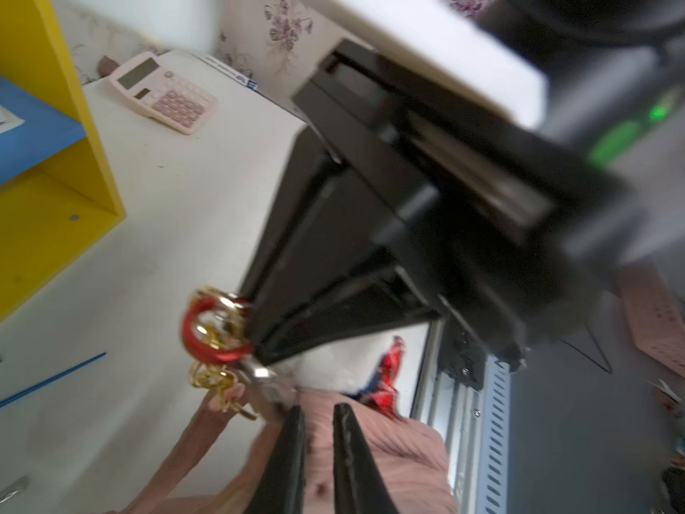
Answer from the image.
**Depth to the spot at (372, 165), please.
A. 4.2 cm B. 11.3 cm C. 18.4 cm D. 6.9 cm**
D

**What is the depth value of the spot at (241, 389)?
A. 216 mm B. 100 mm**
B

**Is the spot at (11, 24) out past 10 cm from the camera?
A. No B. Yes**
B

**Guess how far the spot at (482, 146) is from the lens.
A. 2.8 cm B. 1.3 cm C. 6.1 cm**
C

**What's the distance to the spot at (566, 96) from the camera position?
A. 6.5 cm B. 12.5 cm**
A

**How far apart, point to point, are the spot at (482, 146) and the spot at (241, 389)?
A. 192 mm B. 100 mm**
B

